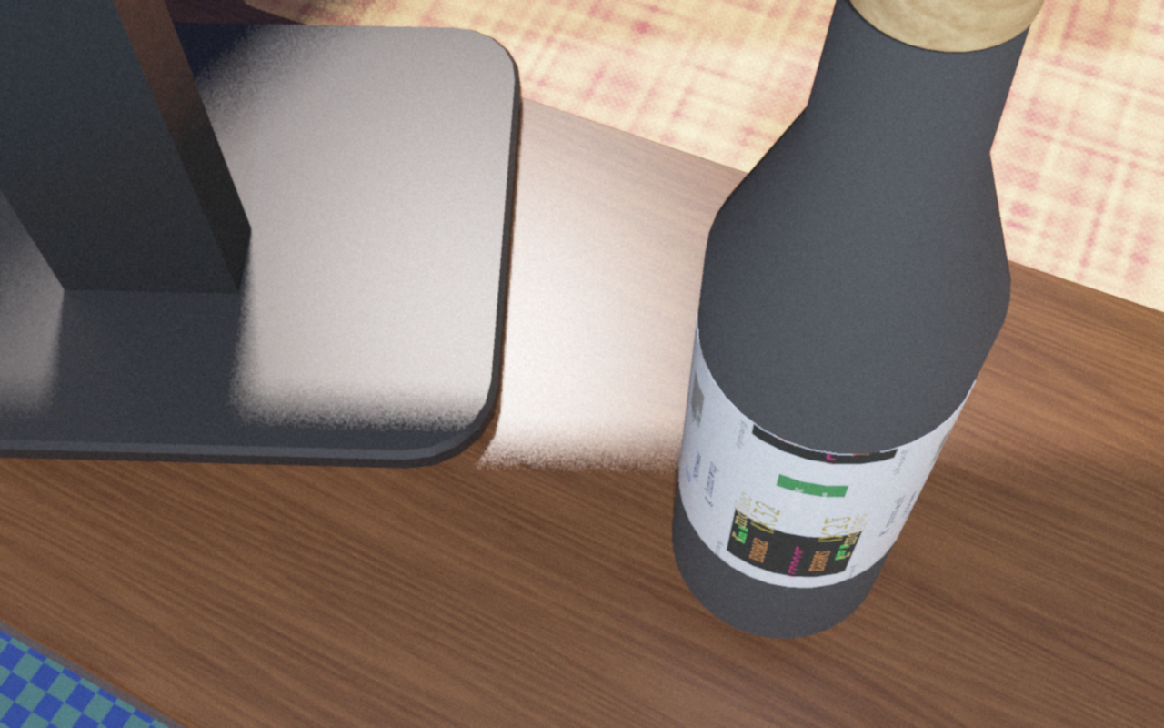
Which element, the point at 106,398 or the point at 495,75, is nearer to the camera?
the point at 106,398

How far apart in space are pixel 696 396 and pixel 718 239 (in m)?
0.049

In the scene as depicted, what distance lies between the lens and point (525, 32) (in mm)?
481

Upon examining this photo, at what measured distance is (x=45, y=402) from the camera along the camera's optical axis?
39.5 cm

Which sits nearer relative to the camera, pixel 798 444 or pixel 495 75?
pixel 798 444

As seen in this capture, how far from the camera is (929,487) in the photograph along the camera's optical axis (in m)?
0.389

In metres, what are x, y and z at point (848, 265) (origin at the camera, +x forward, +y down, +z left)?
(0.229, -0.017, -0.046)

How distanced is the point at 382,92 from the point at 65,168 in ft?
0.406

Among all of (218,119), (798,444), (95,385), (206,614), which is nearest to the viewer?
(798,444)

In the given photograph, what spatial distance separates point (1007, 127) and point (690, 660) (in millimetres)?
219

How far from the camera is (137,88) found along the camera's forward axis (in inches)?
13.08

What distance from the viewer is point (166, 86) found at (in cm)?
34.4

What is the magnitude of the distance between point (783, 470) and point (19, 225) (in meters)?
0.276

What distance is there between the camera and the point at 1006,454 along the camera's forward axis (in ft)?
1.293

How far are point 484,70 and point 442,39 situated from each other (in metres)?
0.021

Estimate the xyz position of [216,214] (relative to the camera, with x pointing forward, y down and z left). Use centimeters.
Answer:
(38.9, -4.4, 10.7)

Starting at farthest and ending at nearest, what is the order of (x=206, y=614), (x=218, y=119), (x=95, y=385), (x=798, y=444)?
(x=218, y=119) > (x=95, y=385) > (x=206, y=614) > (x=798, y=444)

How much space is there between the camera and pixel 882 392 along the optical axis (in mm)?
246

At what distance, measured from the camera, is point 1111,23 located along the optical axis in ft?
1.573

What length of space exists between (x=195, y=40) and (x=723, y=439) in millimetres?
277

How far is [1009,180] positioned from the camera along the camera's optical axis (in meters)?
0.444

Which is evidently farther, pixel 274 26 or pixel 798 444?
pixel 274 26

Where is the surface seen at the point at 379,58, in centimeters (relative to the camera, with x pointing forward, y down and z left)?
(46.2, -10.6, 7.0)
